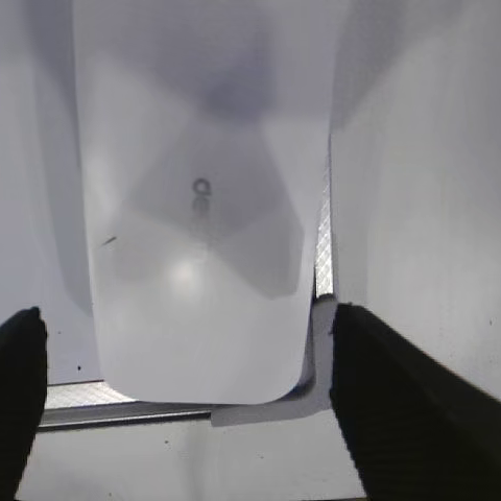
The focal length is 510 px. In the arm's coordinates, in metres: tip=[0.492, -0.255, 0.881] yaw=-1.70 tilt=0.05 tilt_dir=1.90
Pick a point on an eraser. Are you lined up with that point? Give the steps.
Eraser: at (199, 231)
Spot straight below the gripper: (188, 288)
Gap right in the picture ~ 0.004 m
Gap up in the picture ~ 0.018 m
Picture right, in the arm's axes = (cos(yaw), sin(yaw)) = (cos(-1.70), sin(-1.70)) = (-0.129, -0.992)
Picture up, in the arm's axes = (-sin(yaw), cos(yaw)) = (0.992, -0.129)
Move = gap right * picture right + gap up * picture up = 0.004 * (-0.129, -0.992) + 0.018 * (0.992, -0.129) = (0.017, -0.006) m
Goal = tip + move = (0.492, -0.255) + (0.017, -0.006) = (0.509, -0.261) m
Length of the move = sqrt(0.017**2 + (-0.006)**2) = 0.018 m
Lined up (within 0.02 m)? 0.018 < 0.02, so yes
